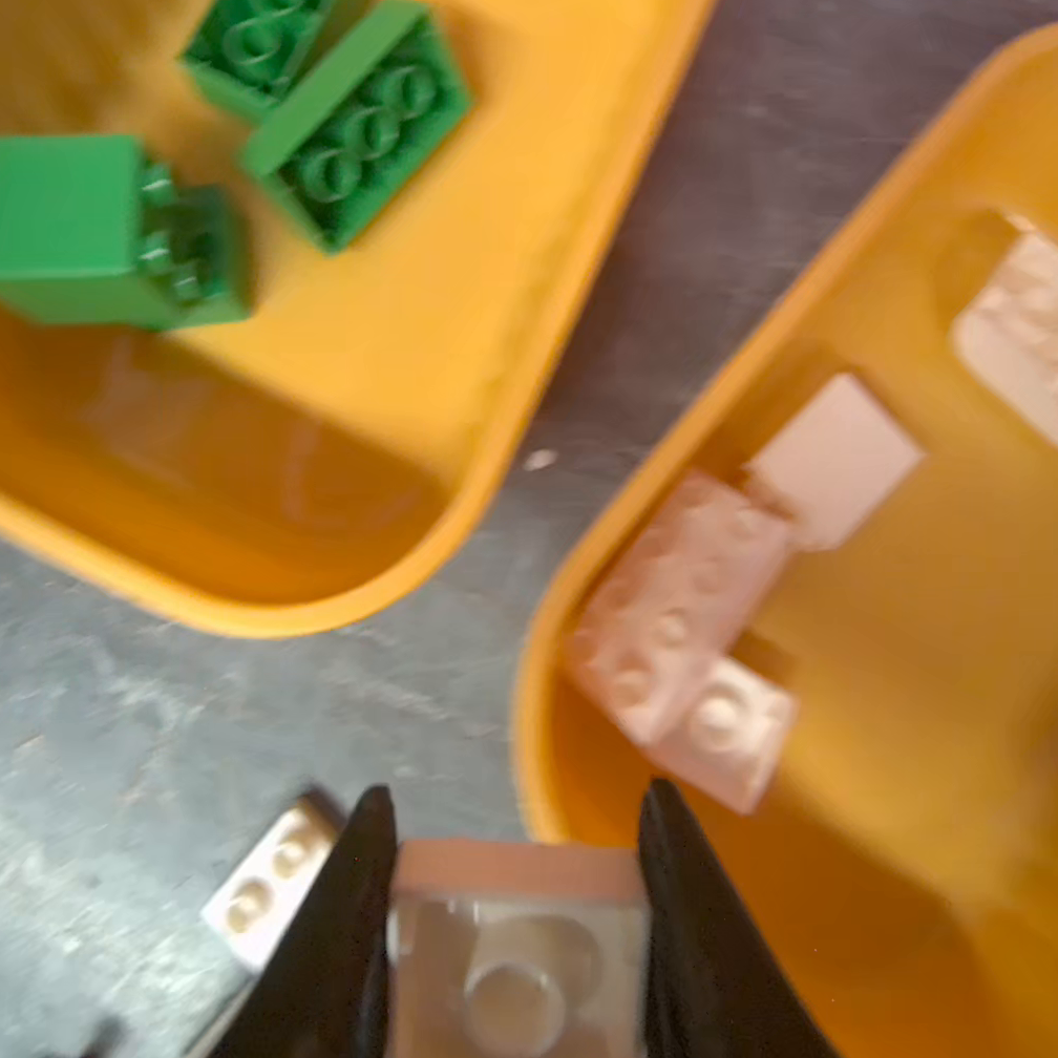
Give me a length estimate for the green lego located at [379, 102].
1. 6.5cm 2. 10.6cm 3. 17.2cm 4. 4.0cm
1.
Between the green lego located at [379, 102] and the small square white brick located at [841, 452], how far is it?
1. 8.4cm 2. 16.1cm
2.
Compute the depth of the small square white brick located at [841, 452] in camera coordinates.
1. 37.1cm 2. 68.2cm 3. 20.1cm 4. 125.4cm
3.
